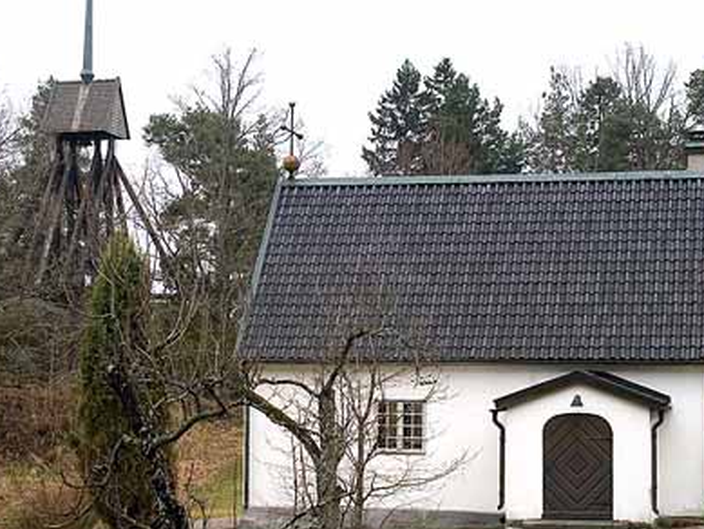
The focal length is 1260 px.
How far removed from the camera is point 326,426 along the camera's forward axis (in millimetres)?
13546

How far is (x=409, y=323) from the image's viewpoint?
22482 mm

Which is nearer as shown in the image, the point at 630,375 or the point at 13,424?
the point at 630,375

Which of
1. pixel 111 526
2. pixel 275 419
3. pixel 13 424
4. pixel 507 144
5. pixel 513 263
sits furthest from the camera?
pixel 507 144

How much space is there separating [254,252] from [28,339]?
835 centimetres

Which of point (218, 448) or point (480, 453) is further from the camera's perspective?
point (218, 448)

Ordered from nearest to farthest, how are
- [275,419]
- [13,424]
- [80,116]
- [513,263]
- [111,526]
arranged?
[275,419] → [111,526] → [513,263] → [13,424] → [80,116]

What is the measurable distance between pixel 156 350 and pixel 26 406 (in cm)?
2442

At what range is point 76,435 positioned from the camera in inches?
799

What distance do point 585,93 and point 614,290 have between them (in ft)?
97.2

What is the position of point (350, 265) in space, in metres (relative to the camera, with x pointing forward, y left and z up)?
(23.80, 0.03, -0.02)

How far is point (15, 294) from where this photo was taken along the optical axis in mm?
35162

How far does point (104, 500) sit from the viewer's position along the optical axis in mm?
18990

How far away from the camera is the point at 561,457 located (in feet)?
68.6

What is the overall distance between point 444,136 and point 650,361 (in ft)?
98.6

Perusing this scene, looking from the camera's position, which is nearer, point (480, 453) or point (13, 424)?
point (480, 453)

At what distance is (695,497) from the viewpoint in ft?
69.4

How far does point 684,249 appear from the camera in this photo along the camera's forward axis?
74.2 ft

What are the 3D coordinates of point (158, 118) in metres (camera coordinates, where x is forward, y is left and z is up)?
(46.97, 7.21, 5.43)

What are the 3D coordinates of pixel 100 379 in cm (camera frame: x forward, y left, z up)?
(1990, 398, -182)

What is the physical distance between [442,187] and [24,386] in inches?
631

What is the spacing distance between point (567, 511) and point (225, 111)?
86.4 feet

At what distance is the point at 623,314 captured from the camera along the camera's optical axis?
72.1 ft
